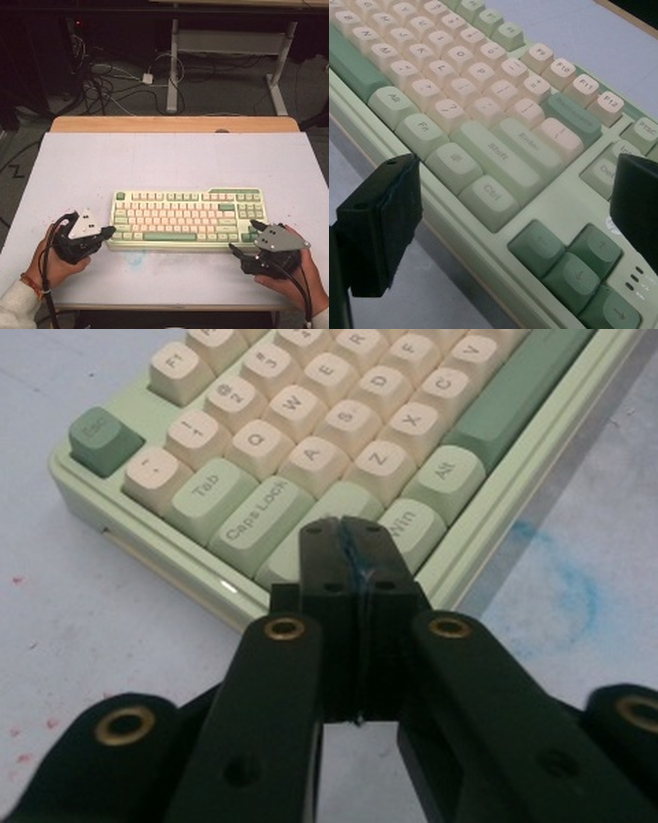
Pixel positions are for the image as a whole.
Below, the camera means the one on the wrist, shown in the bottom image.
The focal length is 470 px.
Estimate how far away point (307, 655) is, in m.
0.072
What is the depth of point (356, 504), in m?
0.136
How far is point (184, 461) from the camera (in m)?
0.152
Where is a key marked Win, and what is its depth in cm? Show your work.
Position in the image: (408, 524)
Endpoints: (390, 508), (430, 547)
Apparent size = sqrt((430 - 390)^2 + (547 - 508)^2) = 56 px
True size: about 1.6 cm
Distance from the camera = focal length * true size / apparent size = 470 * 1.6 / 56 = 13.4 cm
